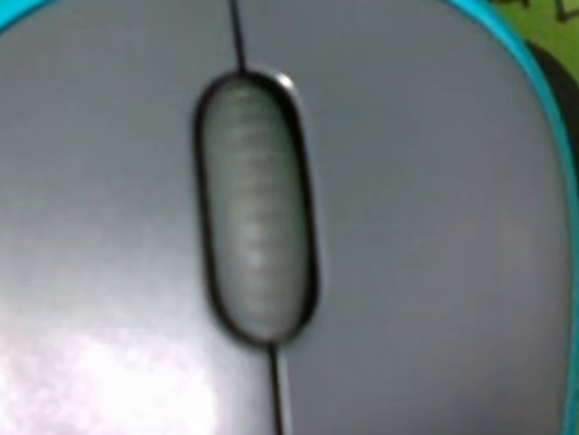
d(the mouse at column 245, row 330, the spot at column 293, row 241) (millimeters): 7
straight-line distance the spot at column 254, row 80 to the spot at column 2, row 348 (millimeters): 27
the mouse at column 245, row 330 z-depth (millimeters): 82
lens-to-spot at column 237, row 228 distance (millimeters): 82
the spot at column 293, row 241 depth (millimeters): 83
depth reading for the spot at column 41, row 0 (millimeters): 85
the spot at column 459, row 169 to the spot at column 380, row 167 dist (millimeters): 6
